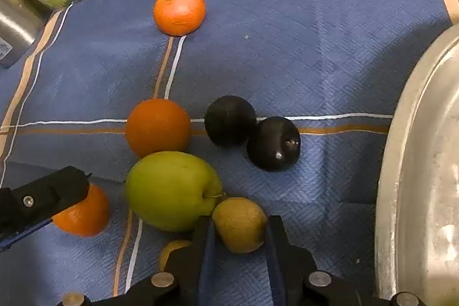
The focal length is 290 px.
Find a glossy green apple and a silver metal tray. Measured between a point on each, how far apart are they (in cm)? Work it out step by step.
Glossy green apple: at (172, 188), depth: about 12.3 cm
Silver metal tray: at (454, 235), depth: about 10.3 cm
Gap in the image plane: about 13.2 cm
Depth gap = 12.3 - 10.3 = 2.0 cm
Total distance = sqrt(gap in the image plane^2 + depth gap^2) = sqrt(13.2^2 + 2.0^2) = 13.4 cm
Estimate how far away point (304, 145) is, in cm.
14.3
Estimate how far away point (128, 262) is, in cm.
15.2
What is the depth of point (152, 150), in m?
0.147
